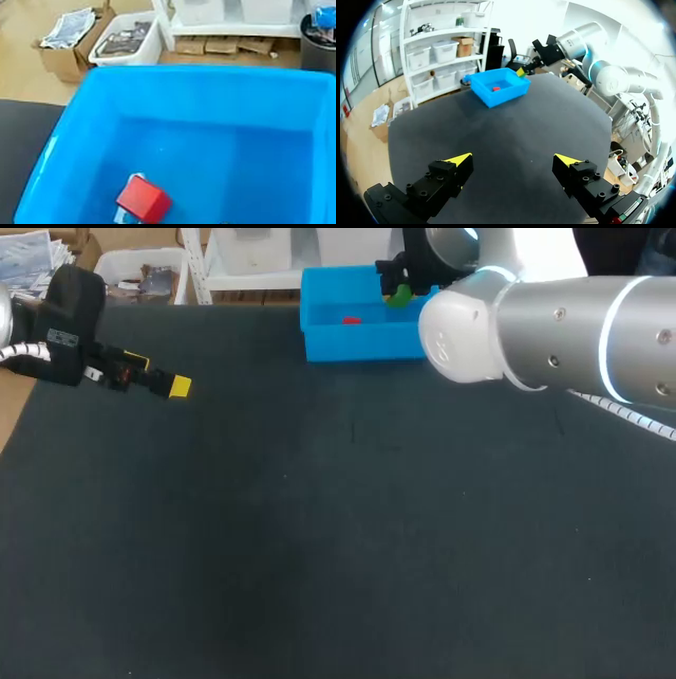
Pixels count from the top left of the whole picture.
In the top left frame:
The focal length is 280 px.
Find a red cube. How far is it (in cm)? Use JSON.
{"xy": [142, 200], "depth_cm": 20.9}
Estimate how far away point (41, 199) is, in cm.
20.2
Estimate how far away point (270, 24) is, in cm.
123.8
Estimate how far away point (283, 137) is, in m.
0.246
